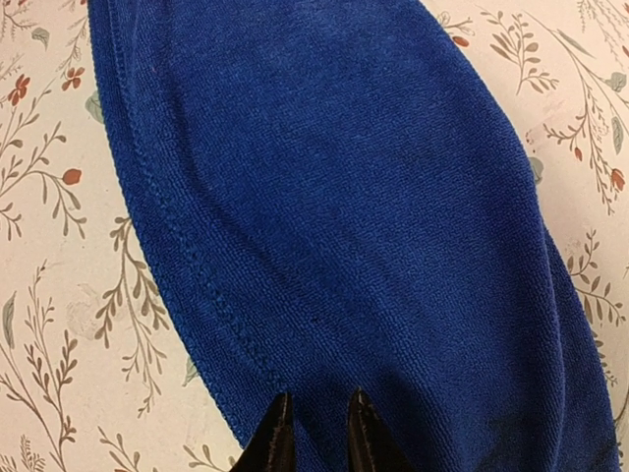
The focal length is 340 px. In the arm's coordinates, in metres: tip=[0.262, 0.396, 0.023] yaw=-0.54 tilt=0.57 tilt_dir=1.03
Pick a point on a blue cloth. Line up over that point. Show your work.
Blue cloth: pixel (326, 177)
Spot straight below the gripper: (320, 391)
Offset right in the image ~ 0.004 m
Offset up in the image ~ 0.073 m
Image right, in the arm's axes = (cos(yaw), sin(yaw)) = (cos(-0.54), sin(-0.54)) = (0.858, -0.514)
Image up, in the arm's axes = (-sin(yaw), cos(yaw)) = (0.514, 0.858)
Move = offset right * image right + offset up * image up = 0.004 * (0.858, -0.514) + 0.073 * (0.514, 0.858) = (0.041, 0.061) m
Target = tip + move = (0.262, 0.396) + (0.041, 0.061) = (0.303, 0.457) m
Distance to move = sqrt(0.041**2 + 0.061**2) = 0.073 m
Lined up before the move (within 0.02 m)? 0.073 >= 0.02, so no
